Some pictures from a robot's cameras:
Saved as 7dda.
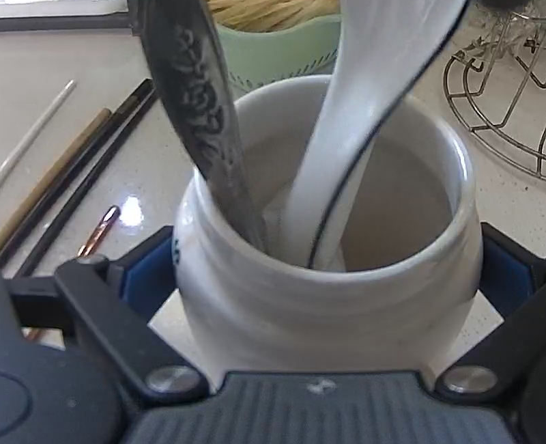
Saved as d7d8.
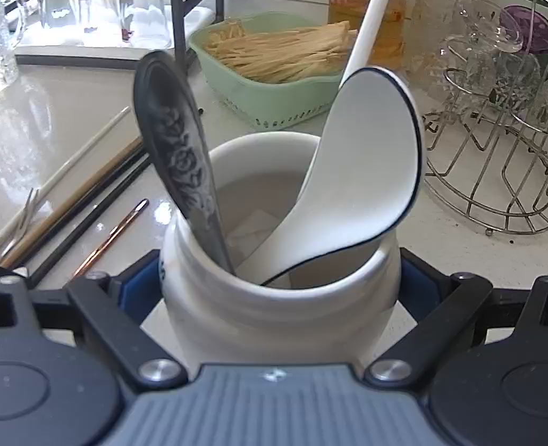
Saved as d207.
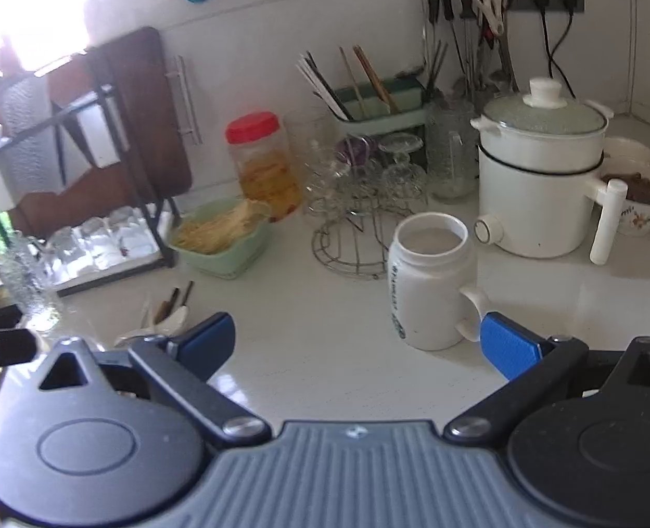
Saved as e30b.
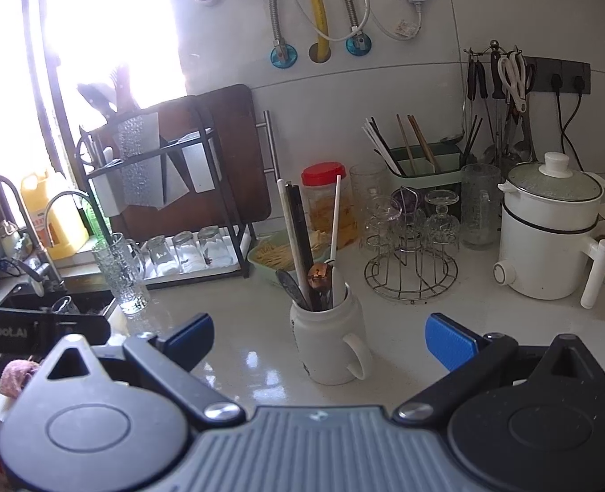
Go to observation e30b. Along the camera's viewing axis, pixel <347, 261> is 0.659 m out.
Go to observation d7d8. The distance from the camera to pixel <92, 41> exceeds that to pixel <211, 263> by 0.333 m.
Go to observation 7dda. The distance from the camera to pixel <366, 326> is 0.089 m.
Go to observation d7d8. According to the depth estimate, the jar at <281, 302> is 0.091 m from the camera.
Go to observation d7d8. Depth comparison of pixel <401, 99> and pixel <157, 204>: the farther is pixel <157, 204>.
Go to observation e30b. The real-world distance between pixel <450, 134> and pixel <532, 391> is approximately 0.746 m.
